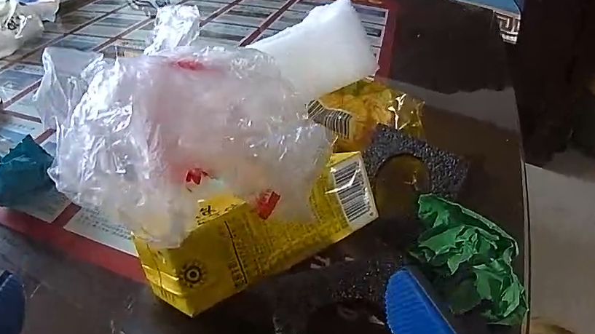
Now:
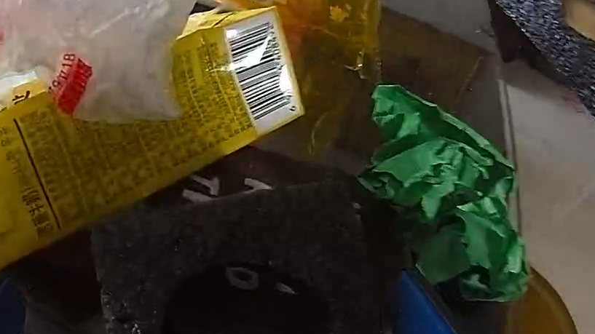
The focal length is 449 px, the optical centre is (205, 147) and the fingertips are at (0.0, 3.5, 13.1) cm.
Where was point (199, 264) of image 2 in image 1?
[327, 301]
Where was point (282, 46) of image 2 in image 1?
[365, 176]
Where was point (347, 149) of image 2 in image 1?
[403, 235]
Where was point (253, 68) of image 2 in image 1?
[348, 190]
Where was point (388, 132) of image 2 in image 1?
[428, 223]
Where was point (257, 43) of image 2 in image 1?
[350, 175]
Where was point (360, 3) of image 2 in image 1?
[413, 138]
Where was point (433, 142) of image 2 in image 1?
[457, 228]
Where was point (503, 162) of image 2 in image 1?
[507, 237]
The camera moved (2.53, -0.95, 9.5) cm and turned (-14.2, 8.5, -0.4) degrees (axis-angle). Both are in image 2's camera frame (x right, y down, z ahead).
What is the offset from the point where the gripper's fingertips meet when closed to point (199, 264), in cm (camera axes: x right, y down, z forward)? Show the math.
Same point in image 1: (327, 301)
Lens distortion: too large to triangulate
Estimated depth ≈ 10.6 cm
Right of the camera = (x − centre x) × depth ÷ focal length = (199 − 205) × 10.6 ÷ 449 = -0.1 cm
Down from the camera = (y − centre y) × depth ÷ focal length = (264 − 147) × 10.6 ÷ 449 = 2.8 cm
From the fingertips = (right, down, depth) − fingertips = (-0.1, 2.8, 10.6) − (0.0, 3.5, 13.1) = (-0.1, -0.7, -2.5) cm
If I closed now, would that point be between the fingertips? maybe
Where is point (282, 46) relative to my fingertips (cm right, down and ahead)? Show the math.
Same point in image 1: (365, 176)
Lens distortion: too large to triangulate
Estimated depth ≈ 14.5 cm
Right of the camera = (x − centre x) × depth ÷ focal length = (282 − 205) × 14.5 ÷ 449 = 2.5 cm
Down from the camera = (y − centre y) × depth ÷ focal length = (46 − 147) × 14.5 ÷ 449 = -3.3 cm
From the fingertips = (right, down, depth) − fingertips = (2.5, -3.3, 14.5) − (0.0, 3.5, 13.1) = (2.5, -6.8, 1.4) cm
If I closed now, would that point be between the fingertips? no
